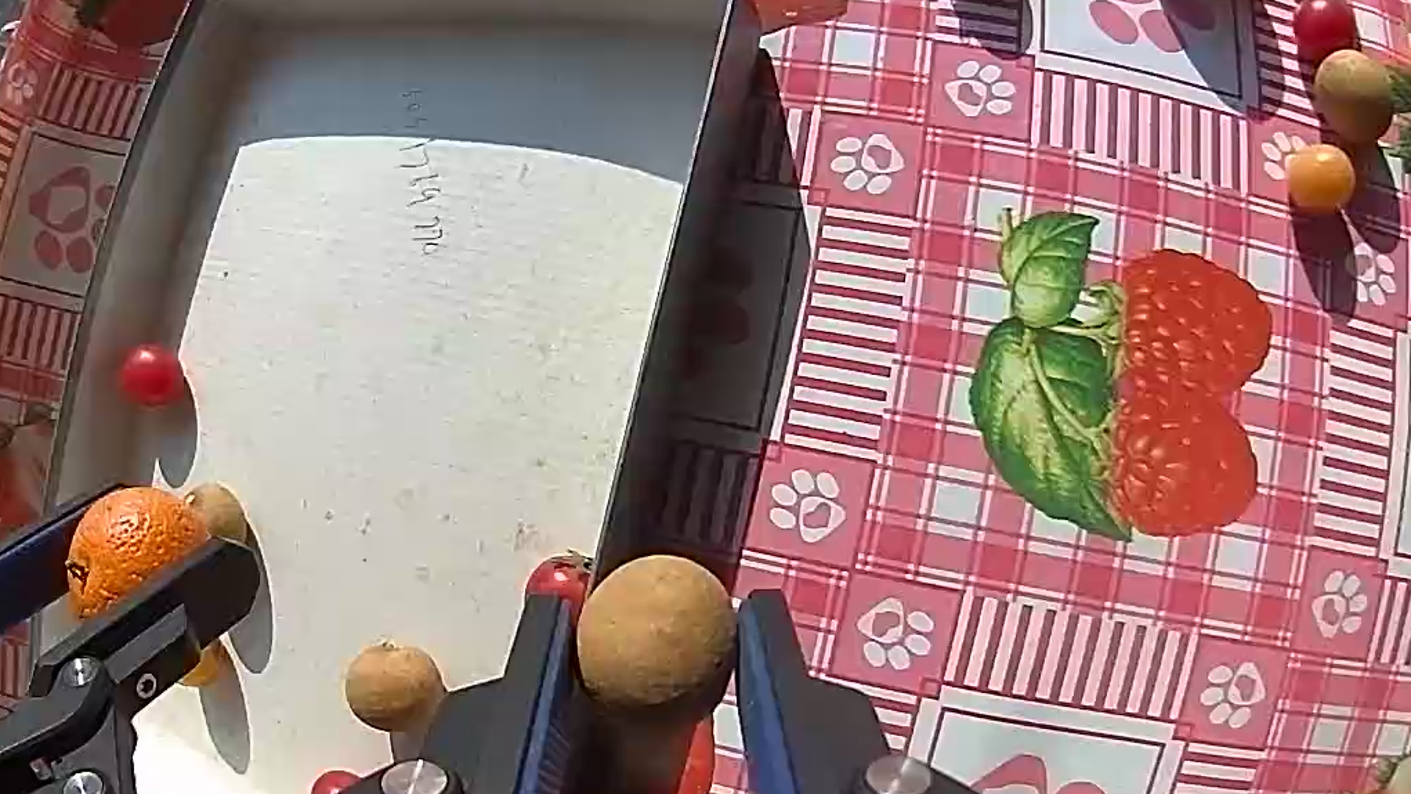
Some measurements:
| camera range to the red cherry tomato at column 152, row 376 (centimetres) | 25.8 |
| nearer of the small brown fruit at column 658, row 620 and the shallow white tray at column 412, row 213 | small brown fruit |
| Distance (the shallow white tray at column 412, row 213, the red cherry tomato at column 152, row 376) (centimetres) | 11.0 |
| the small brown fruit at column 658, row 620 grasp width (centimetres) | 2.2 |
